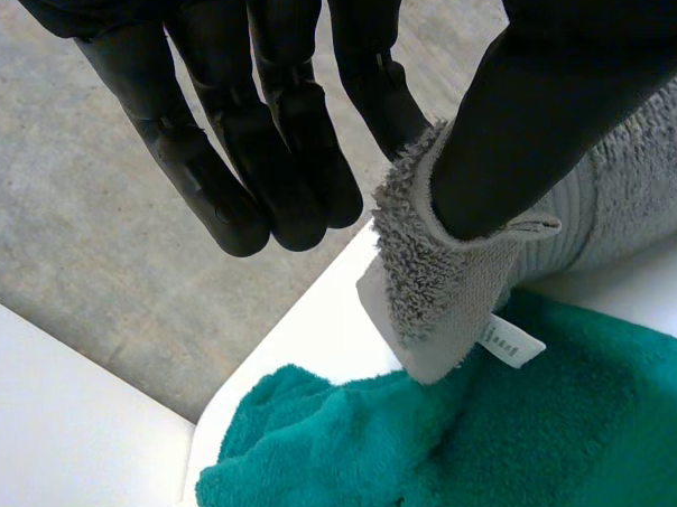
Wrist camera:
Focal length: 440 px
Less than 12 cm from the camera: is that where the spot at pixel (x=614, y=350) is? No.
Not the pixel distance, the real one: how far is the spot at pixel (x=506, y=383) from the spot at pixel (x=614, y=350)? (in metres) Approximately 0.052 m.
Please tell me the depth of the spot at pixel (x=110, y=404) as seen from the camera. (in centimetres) Approximately 51.5 cm.
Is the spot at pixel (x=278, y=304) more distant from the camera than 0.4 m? Yes.
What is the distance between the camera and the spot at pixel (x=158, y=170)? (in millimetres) Approximately 534 mm.
